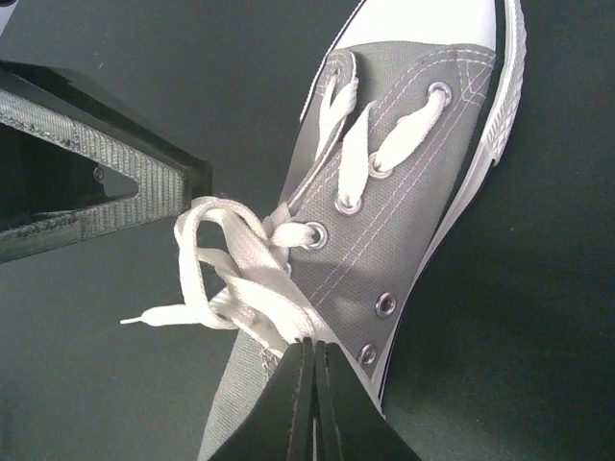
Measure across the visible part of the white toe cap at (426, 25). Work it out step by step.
Physical span ~ 6.2 cm
Opposite edges: (348, 25), (495, 25)
Span in the image = 495 - 348 = 147 px
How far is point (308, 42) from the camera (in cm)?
22.6
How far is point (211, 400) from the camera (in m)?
0.191
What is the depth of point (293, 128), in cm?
21.4
